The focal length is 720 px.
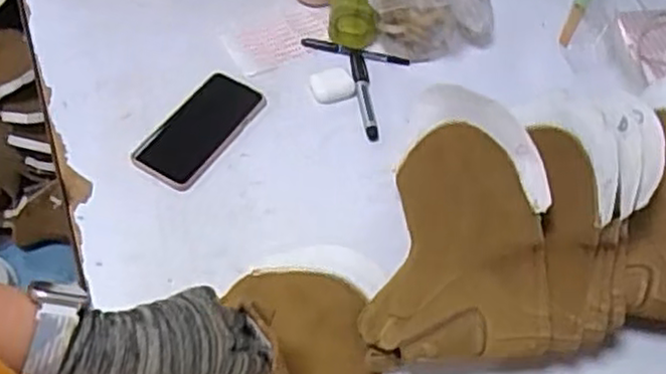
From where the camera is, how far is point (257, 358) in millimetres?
545

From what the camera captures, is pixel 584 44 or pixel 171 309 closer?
pixel 171 309

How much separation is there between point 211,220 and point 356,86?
0.258 metres

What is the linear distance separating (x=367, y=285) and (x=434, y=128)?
0.173 meters

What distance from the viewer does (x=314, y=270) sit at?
74.8 cm

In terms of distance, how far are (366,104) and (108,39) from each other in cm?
37.1

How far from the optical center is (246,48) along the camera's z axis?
962mm

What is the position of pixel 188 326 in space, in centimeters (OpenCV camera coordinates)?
(-10.6, 10.1, 53.3)

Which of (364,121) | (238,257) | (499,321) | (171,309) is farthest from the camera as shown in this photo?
(364,121)

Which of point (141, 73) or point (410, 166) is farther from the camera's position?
point (141, 73)

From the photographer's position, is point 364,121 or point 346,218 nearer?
point 346,218

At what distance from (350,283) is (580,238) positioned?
0.231 m

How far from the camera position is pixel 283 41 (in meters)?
0.962

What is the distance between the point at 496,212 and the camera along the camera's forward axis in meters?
0.643

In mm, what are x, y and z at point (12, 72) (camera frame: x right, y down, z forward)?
(-715, -256, 1577)

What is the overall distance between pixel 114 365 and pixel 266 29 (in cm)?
58.5

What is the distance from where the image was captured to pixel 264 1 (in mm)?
1009

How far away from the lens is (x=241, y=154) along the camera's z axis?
83.3 centimetres

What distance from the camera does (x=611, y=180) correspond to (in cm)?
62.7

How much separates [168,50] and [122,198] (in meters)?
0.255

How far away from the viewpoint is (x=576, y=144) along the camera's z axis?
2.218ft

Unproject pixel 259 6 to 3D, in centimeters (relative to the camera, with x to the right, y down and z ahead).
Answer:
(-10.6, -25.8, 100.3)

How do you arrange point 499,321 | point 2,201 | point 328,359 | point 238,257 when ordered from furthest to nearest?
point 2,201 → point 238,257 → point 328,359 → point 499,321
